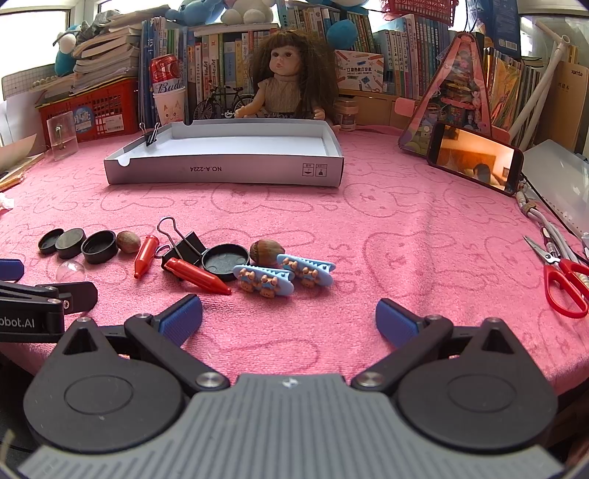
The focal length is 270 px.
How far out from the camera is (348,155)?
16.55 inches

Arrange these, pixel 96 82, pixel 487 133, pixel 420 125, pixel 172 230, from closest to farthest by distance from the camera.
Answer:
pixel 172 230 < pixel 487 133 < pixel 420 125 < pixel 96 82

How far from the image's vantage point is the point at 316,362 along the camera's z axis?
13.2 centimetres

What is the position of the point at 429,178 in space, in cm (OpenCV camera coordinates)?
(20.0, -8.2, 35.9)

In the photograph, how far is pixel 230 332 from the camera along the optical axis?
14.6cm

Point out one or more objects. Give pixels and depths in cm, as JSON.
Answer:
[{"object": "black binder clip", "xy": [184, 246], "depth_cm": 18.9}]

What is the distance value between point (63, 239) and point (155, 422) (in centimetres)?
24.1

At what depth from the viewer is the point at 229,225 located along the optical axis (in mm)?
237

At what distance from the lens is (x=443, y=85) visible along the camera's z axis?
0.366 metres

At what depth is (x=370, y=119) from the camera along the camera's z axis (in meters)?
0.594

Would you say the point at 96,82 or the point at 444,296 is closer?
the point at 444,296

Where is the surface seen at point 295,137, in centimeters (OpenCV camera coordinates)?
(0.8, -18.0, 48.6)

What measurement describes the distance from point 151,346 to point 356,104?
60.7 centimetres

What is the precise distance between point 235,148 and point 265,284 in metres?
0.317

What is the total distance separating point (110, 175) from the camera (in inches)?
11.80

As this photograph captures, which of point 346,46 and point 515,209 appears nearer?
point 515,209

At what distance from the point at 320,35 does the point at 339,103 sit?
0.700 feet

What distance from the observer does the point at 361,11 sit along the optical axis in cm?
53.2
